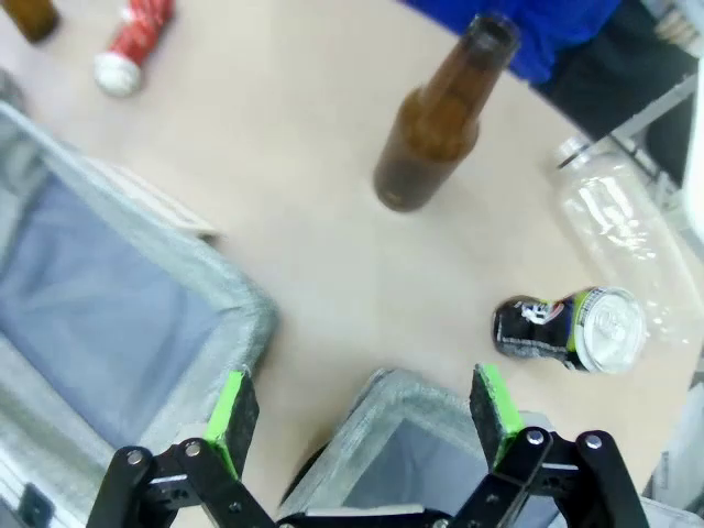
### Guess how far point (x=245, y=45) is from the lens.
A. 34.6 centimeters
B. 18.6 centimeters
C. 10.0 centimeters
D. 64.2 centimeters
A. 34.6 centimeters

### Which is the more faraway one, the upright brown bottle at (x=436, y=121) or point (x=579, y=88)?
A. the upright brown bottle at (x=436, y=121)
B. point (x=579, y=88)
B. point (x=579, y=88)

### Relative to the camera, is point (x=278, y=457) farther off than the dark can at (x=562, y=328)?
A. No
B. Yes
B. Yes

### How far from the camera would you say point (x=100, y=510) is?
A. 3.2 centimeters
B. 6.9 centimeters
B. 6.9 centimeters

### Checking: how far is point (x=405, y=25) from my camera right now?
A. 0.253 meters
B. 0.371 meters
B. 0.371 meters

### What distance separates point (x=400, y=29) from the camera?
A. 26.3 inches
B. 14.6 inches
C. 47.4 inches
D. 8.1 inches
B. 14.6 inches

